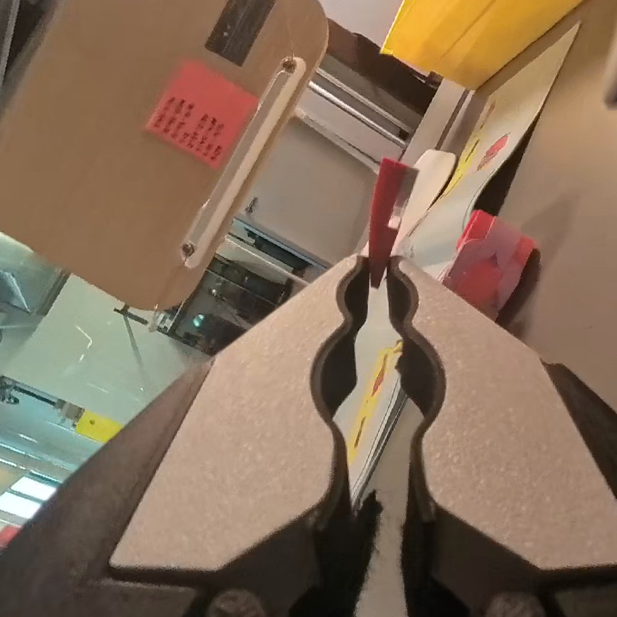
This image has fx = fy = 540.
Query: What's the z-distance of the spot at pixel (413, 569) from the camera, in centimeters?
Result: 22.1 cm
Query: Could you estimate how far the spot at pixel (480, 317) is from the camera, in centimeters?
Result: 10.5 cm
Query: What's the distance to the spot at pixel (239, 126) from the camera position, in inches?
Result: 20.7 in
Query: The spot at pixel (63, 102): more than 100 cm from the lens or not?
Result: no
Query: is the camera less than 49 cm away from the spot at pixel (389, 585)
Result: yes
